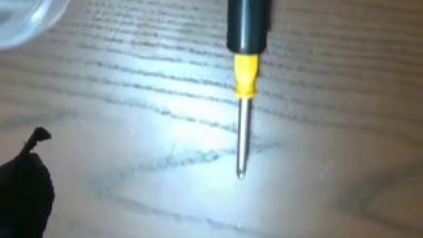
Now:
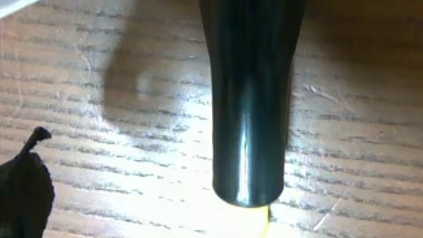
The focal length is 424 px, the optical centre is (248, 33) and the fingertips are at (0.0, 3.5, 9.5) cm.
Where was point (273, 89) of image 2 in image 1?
out of view
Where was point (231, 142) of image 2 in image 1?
[237, 12]
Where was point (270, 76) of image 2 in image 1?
out of view
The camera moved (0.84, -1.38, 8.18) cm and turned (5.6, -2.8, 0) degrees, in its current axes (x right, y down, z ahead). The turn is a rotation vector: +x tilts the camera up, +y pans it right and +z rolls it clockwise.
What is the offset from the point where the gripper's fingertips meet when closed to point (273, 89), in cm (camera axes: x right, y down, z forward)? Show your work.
Same point in image 1: out of view, so can't triangulate
Depth by eye ≈ 9.3 cm
Right of the camera = (x − centre x) × depth ÷ focal length = (273 − 248) × 9.3 ÷ 424 = 0.5 cm
Down from the camera = (y − centre y) × depth ÷ focal length = (89 − 33) × 9.3 ÷ 424 = 1.2 cm
Offset = (right, down, depth) − fingertips = (0.5, 1.2, 9.3) − (0.0, 3.5, 9.5) = (0.5, -2.3, -0.2) cm
Between the fingers? no
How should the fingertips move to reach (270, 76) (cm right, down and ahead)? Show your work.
Same point in image 1: out of view, so can't triangulate
Depth by eye ≈ 9.2 cm
Right of the camera = (x − centre x) × depth ÷ focal length = (270 − 248) × 9.2 ÷ 424 = 0.5 cm
Down from the camera = (y − centre y) × depth ÷ focal length = (76 − 33) × 9.2 ÷ 424 = 0.9 cm
Offset = (right, down, depth) − fingertips = (0.5, 0.9, 9.2) − (0.0, 3.5, 9.5) = (0.5, -2.6, -0.3) cm
Between the fingers? no
